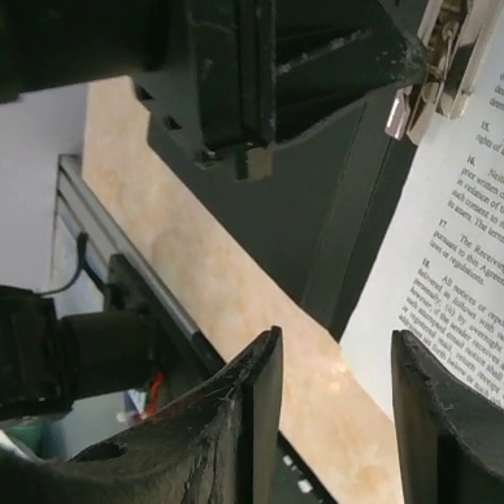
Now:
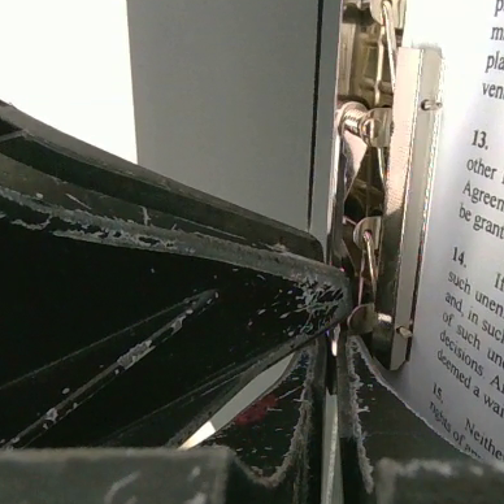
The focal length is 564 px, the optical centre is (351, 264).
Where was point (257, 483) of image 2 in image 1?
on the gripper
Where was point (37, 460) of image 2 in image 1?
on the gripper
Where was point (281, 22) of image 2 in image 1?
out of view
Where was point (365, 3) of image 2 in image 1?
out of view
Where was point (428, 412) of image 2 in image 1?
[472, 138]
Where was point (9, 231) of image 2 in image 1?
out of view
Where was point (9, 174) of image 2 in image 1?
out of view
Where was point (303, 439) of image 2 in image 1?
on the gripper
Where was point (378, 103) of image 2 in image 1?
out of view
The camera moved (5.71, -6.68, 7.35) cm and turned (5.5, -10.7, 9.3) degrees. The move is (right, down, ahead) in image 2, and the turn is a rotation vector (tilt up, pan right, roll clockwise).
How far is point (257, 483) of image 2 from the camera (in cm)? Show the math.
In image 1: it moves with the camera, so can't triangulate
Estimated depth ≈ 3.9 cm
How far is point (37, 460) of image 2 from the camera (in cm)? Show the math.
In image 1: it moves with the camera, so can't triangulate
Estimated depth ≈ 3.4 cm
